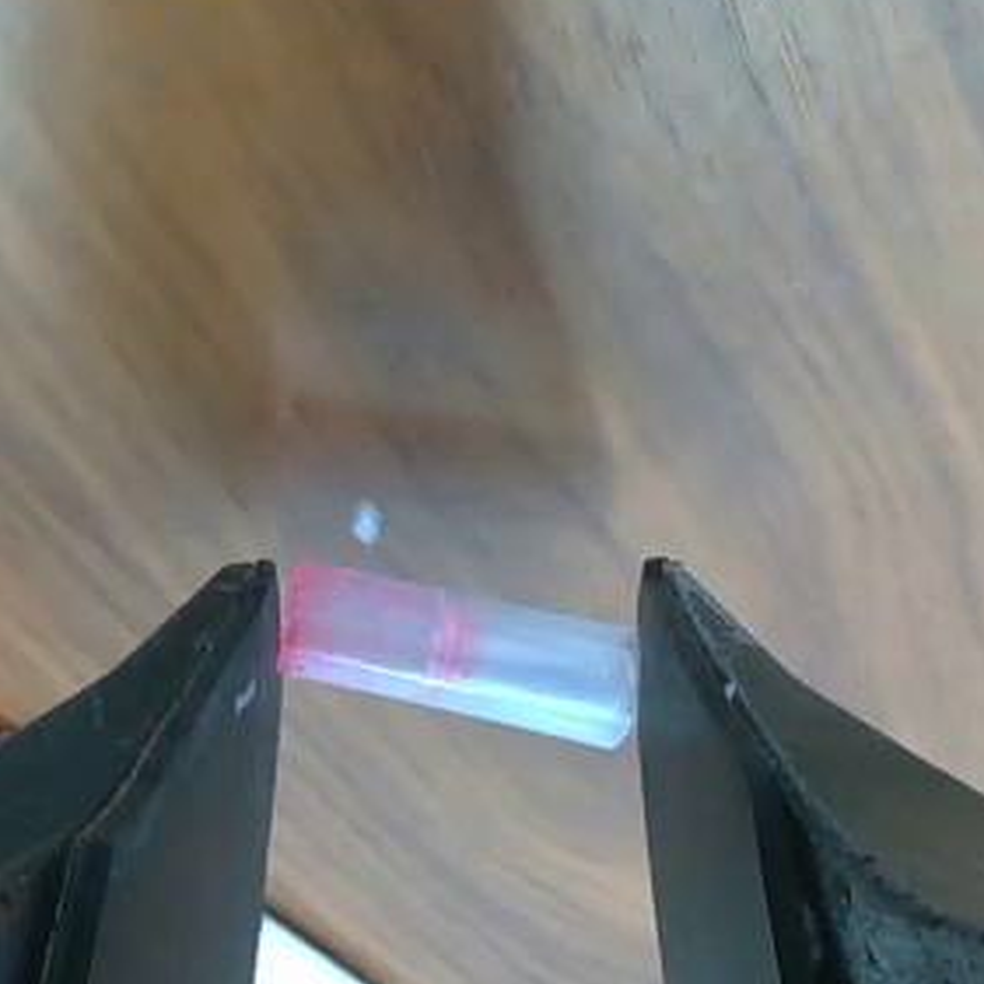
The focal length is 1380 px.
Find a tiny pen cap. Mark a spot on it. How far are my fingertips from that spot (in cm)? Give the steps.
Where the fingertips would meet: pixel (459, 586), depth ~ 14.9 cm
Tiny pen cap: pixel (481, 653), depth ~ 14.4 cm
Ahead = object depth - fingertip depth = 14.4 - 14.9 = -0.5 cm
Right of the fingertips ~ 0.2 cm
Down from the fingertips ~ 0.6 cm
Distance = sqrt(ahead**2 + right**2 + down**2) = sqrt((-0.5)**2 + 0.2**2 + 0.6**2) = 0.8 cm
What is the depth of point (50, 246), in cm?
13.5
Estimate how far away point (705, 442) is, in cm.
16.1
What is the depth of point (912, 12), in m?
0.131
